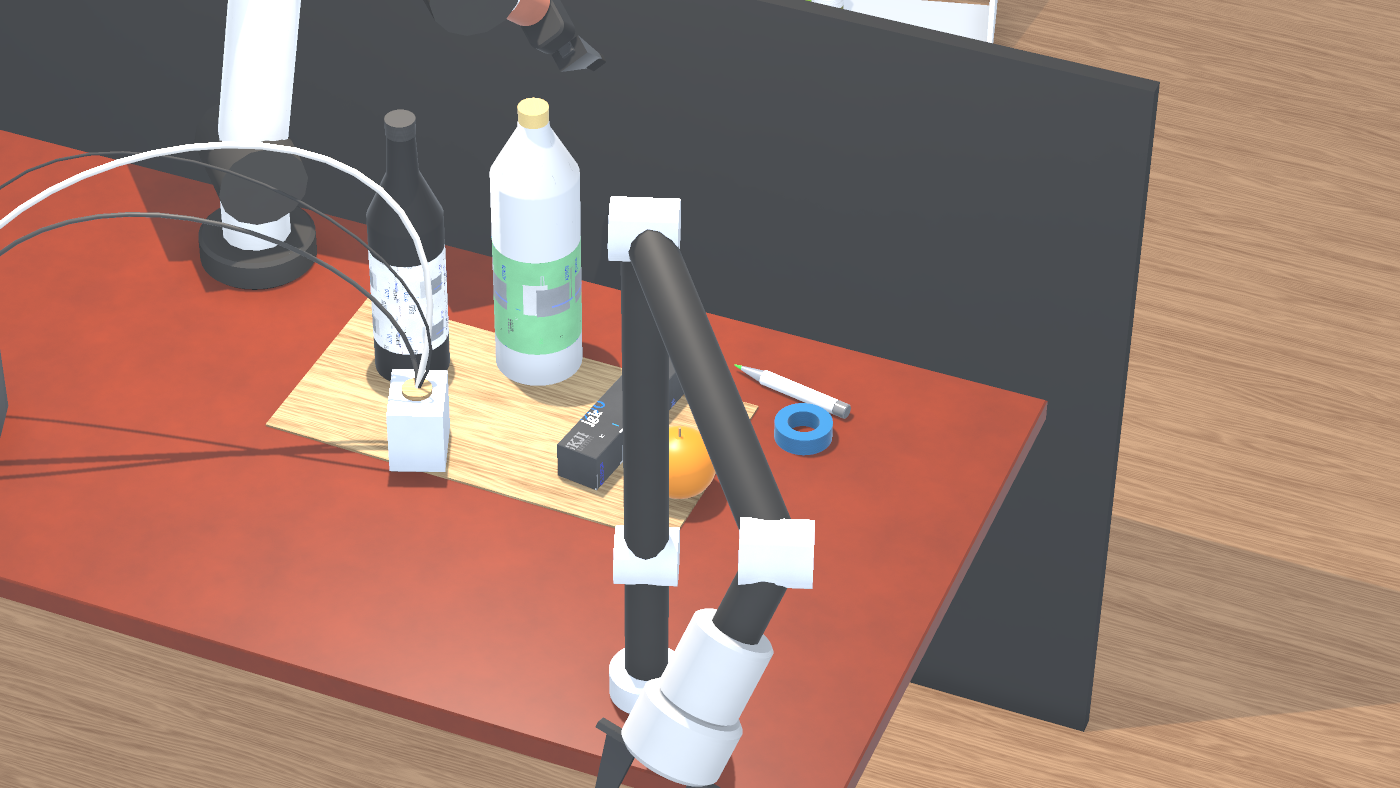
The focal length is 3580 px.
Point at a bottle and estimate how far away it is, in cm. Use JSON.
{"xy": [536, 252], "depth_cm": 350.1}
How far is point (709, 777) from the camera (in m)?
2.73
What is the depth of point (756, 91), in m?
3.87
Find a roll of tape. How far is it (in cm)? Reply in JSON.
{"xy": [803, 439], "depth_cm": 352.2}
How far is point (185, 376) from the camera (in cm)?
361.8
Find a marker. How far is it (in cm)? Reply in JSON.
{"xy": [798, 391], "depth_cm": 358.9}
